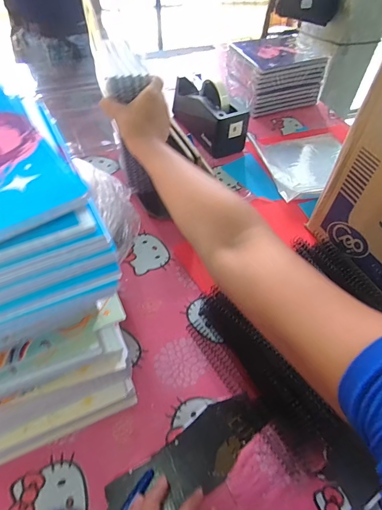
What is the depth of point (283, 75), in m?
0.76
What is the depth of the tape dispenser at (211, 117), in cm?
71.1
